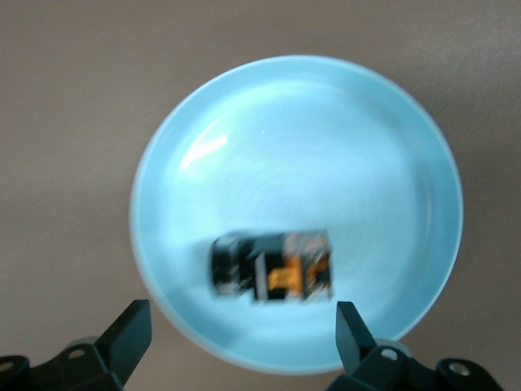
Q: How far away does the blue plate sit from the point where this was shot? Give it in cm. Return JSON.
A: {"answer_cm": 18.1}
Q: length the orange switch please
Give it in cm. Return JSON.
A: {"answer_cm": 6.6}
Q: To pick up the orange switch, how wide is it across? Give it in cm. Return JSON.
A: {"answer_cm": 3.9}
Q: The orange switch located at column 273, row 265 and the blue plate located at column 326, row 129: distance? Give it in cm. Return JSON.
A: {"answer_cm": 8.2}
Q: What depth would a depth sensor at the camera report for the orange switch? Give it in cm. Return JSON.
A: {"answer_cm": 16.7}
